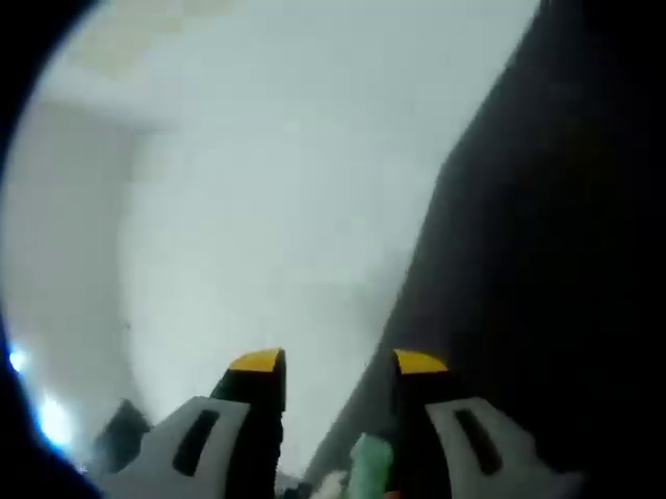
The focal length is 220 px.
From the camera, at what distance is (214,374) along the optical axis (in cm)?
77.4

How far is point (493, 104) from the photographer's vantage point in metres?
0.164

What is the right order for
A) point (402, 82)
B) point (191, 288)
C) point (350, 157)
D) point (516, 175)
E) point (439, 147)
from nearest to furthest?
1. point (516, 175)
2. point (402, 82)
3. point (439, 147)
4. point (350, 157)
5. point (191, 288)

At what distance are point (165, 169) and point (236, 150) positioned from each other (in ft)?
1.588

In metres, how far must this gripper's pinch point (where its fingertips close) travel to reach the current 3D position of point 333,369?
0.638

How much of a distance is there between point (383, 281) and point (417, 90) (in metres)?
0.495

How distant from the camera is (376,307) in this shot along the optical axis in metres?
0.630

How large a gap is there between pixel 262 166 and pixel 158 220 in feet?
2.127

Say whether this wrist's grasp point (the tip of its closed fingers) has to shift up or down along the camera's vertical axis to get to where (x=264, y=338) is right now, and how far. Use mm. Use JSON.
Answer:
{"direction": "down", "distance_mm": 259}

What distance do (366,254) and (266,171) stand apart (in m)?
0.423

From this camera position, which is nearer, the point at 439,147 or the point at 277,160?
the point at 439,147

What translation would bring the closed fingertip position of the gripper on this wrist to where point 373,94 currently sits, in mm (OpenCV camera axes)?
(56, -336, 192)

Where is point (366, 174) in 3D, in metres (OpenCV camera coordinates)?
(0.090, -0.222, 0.611)

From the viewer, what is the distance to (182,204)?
772 mm

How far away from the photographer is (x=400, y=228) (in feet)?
1.984

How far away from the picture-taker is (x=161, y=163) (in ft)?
2.633

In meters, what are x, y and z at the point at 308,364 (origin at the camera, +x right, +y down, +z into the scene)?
(-0.093, 0.393, 0.682)

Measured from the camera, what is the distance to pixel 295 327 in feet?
2.248

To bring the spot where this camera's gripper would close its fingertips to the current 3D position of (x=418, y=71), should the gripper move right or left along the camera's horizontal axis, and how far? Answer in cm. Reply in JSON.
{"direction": "right", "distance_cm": 11.3}

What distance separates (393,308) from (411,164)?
420mm

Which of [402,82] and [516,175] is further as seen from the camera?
[402,82]

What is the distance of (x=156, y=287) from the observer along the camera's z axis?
83.6 centimetres

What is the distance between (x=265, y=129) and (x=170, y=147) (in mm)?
654

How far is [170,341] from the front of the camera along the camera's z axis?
83.2cm

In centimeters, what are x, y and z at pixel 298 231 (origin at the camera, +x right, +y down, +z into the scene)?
(-11.5, -5.8, 66.6)

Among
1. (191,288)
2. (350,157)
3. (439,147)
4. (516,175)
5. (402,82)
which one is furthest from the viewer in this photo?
(191,288)
